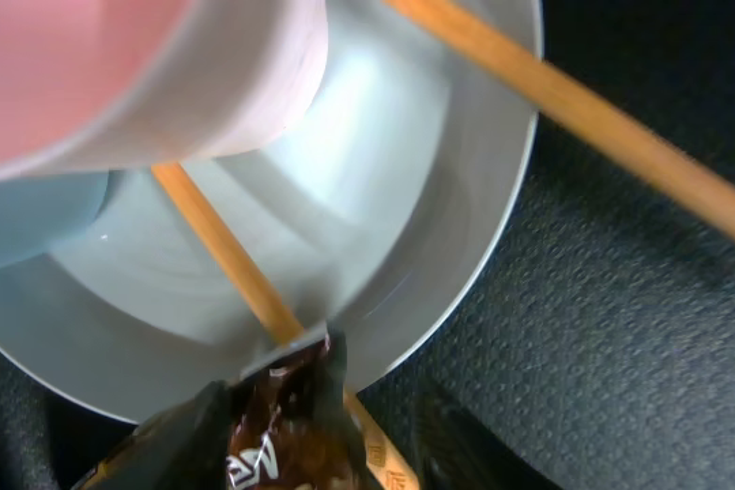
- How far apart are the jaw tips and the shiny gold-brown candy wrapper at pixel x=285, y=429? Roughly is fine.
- 0.01 m.
